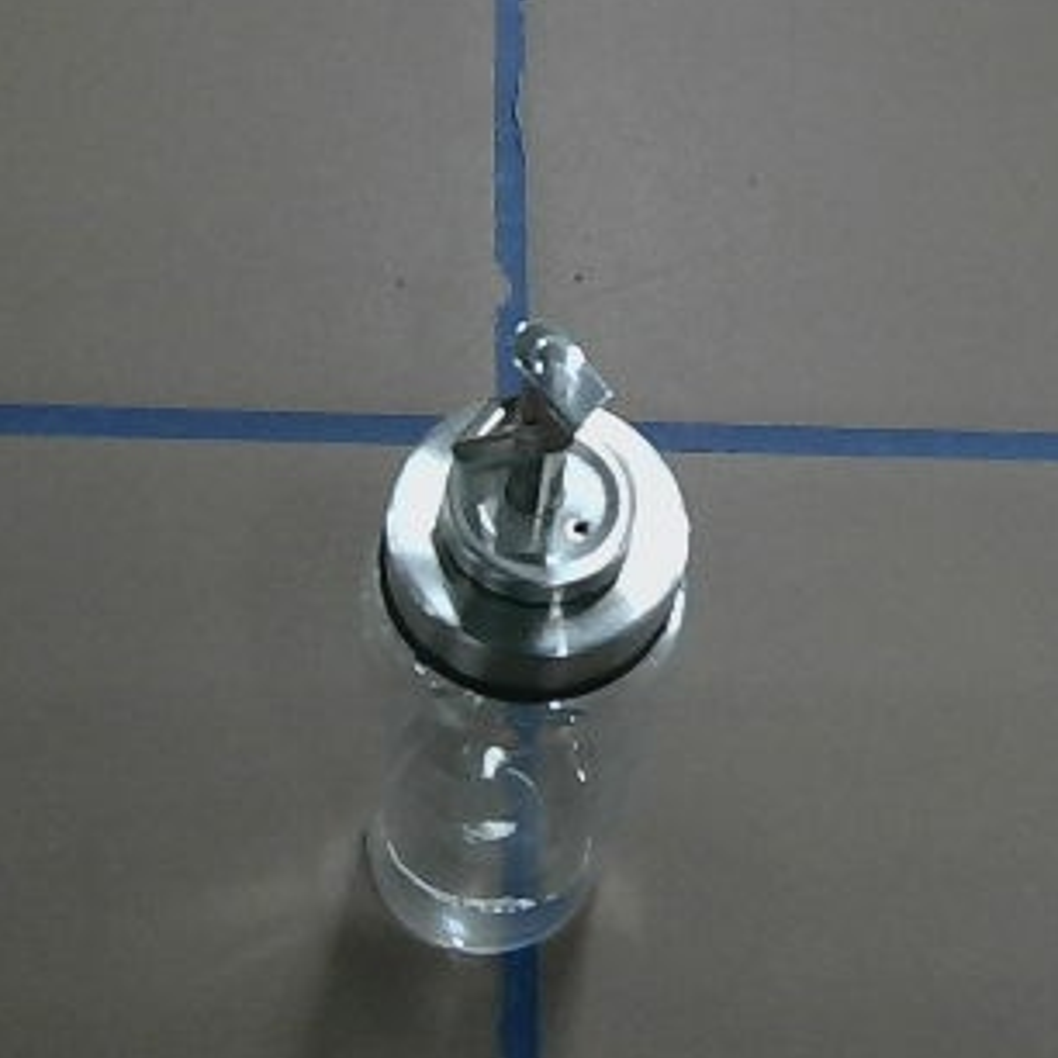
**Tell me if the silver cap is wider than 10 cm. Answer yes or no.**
No

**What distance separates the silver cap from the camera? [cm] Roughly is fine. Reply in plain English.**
The distance between the camera and the silver cap comes out to 26 cm.

